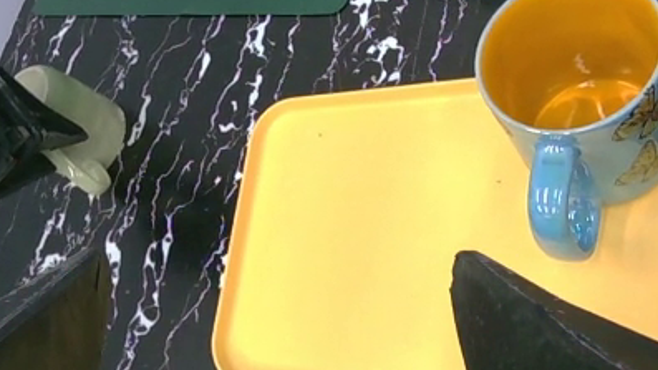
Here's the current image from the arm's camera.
Is the mug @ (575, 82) inside a full-height crop that spans from the image's right edge to the gripper?
yes

If the photo were flipped horizontally, which side would the mug be on, left or right?
left

